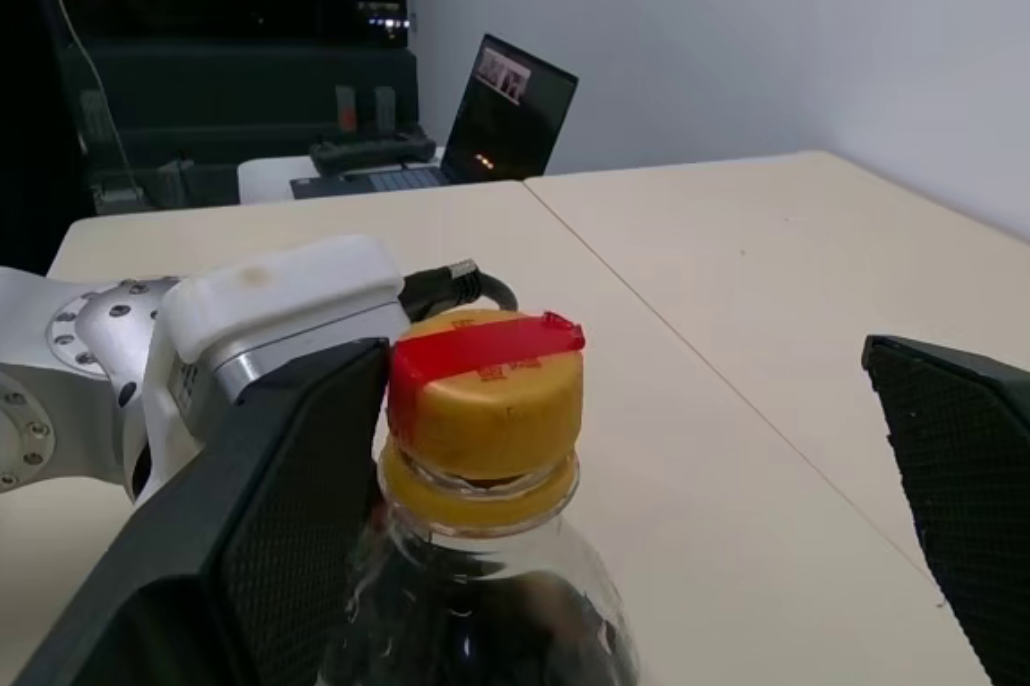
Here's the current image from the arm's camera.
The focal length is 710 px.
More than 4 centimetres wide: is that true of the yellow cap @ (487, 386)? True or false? false
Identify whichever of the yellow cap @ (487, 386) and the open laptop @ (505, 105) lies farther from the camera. the open laptop
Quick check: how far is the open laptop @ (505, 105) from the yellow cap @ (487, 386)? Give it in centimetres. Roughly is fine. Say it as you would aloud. eighty-nine centimetres
